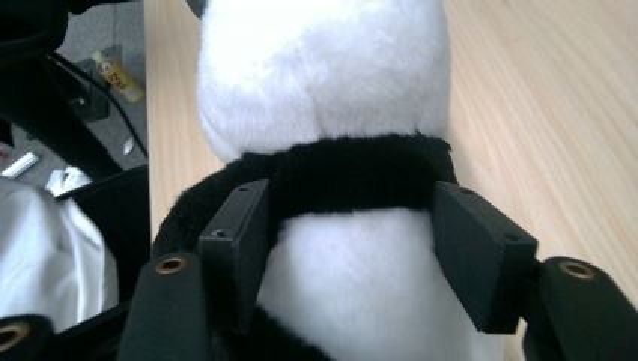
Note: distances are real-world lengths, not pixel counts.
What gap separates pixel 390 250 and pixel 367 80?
0.072 m

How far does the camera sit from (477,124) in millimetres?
253

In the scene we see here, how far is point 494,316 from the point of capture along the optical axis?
0.235 ft

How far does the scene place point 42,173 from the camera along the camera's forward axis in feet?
3.671

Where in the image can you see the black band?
(354,176)

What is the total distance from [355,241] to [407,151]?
44 millimetres

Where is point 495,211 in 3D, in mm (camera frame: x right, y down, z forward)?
(44, 8, 81)

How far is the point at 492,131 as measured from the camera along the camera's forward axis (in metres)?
0.249

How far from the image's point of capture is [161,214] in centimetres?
25.7

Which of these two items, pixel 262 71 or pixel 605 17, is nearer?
pixel 262 71

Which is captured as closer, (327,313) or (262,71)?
(327,313)

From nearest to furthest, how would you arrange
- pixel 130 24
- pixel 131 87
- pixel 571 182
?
1. pixel 571 182
2. pixel 131 87
3. pixel 130 24

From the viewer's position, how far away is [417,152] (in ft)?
0.442

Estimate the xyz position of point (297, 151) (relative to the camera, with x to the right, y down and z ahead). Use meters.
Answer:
(-0.009, -0.013, 0.140)

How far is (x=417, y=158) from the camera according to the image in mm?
131

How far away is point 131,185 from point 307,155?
0.362 metres

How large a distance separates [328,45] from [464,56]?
0.636 ft

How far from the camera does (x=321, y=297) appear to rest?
0.112 meters
